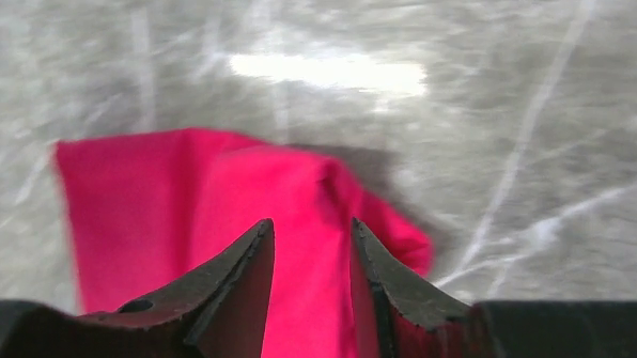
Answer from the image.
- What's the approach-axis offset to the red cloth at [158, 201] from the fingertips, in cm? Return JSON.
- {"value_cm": 9}
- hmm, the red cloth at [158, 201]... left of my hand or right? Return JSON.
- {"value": "left"}
